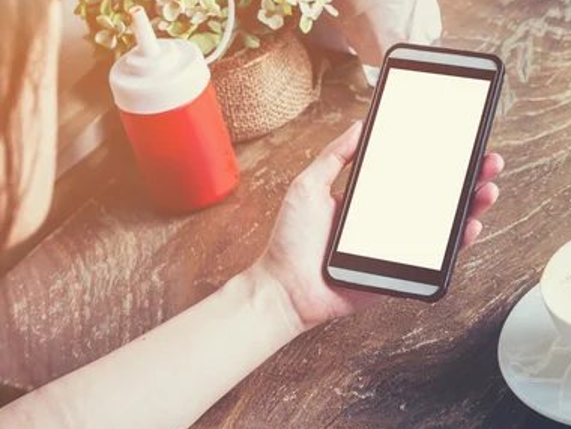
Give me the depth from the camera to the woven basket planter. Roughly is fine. 1.07 m from the camera.
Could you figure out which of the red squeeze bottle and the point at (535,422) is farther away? The red squeeze bottle is the more distant one.
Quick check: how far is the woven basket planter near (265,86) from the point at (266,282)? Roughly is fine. Somewhere around 0.21 m.
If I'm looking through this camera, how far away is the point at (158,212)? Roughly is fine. Estimated at 1.05 m.
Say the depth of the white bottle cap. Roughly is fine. I'd say 0.97 m.
